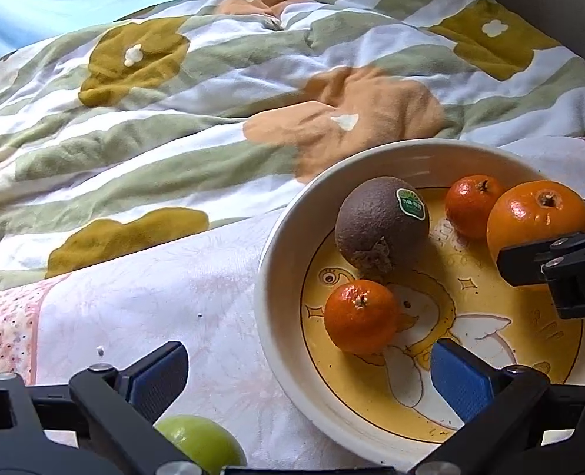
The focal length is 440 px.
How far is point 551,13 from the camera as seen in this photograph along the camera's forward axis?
82.7 cm

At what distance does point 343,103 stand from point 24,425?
0.635m

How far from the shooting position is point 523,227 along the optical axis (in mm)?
183

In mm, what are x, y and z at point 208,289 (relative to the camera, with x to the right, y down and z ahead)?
(-52, 32, 268)

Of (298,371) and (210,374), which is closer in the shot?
(298,371)

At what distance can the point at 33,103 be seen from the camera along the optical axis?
2.656 ft

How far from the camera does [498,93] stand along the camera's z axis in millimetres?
596

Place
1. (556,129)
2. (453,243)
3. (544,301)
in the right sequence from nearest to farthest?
(544,301) < (453,243) < (556,129)

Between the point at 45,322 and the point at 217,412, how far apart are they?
0.491 ft

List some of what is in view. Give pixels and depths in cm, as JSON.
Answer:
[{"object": "striped floral quilt", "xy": [198, 104], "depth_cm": 69.5}, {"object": "cream bowl", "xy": [281, 251], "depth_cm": 23.8}, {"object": "green apple", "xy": [198, 439], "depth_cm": 16.8}, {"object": "kiwi", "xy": [378, 222], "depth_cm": 21.8}]

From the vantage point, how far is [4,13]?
1.048 meters

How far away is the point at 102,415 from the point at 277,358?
123 millimetres

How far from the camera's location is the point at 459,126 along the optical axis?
577mm

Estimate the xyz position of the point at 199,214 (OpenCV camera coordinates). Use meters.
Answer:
(-0.118, -0.029, 0.546)

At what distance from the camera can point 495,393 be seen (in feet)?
0.318

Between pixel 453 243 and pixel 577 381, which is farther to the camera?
pixel 453 243

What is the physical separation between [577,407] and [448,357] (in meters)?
0.050

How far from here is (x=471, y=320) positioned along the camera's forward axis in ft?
0.717
